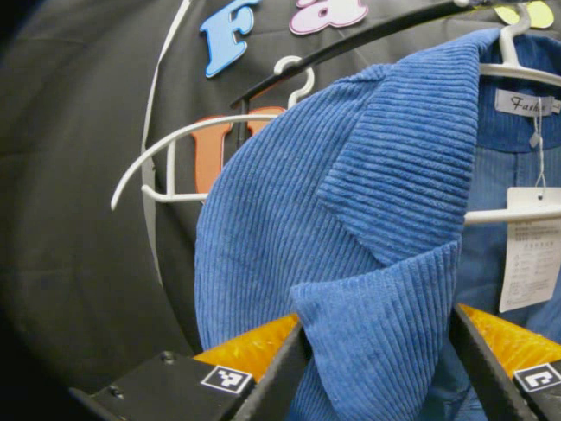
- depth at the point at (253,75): 63.4 centimeters
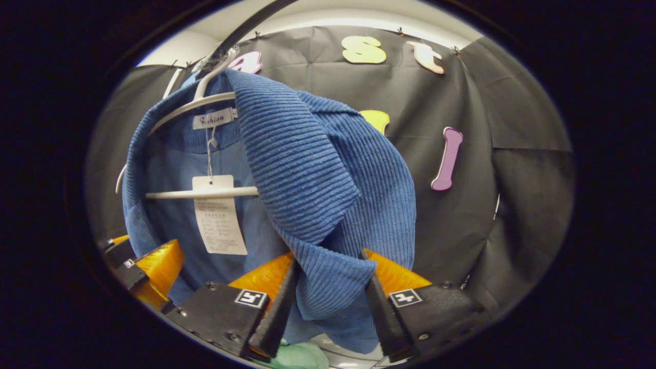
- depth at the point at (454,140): 55.6 centimeters
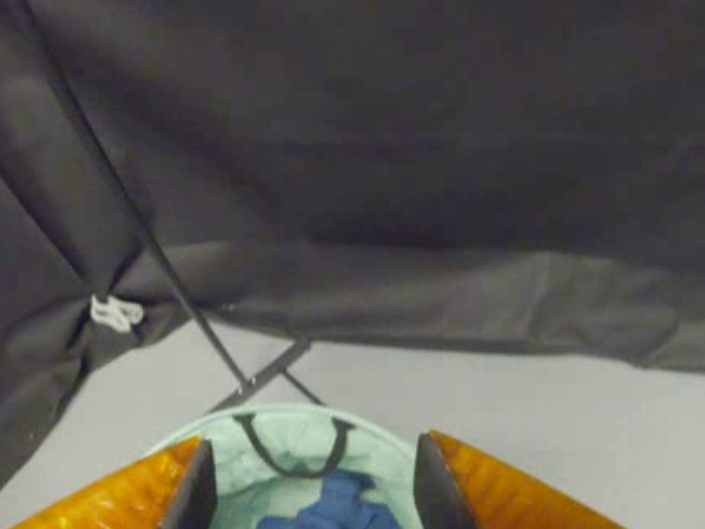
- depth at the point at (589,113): 52.2 centimeters
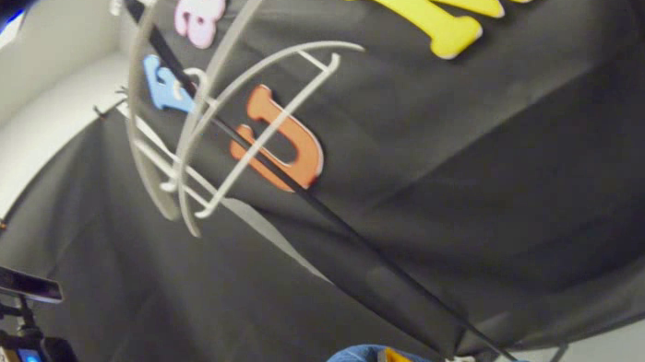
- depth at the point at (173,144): 104.2 centimeters
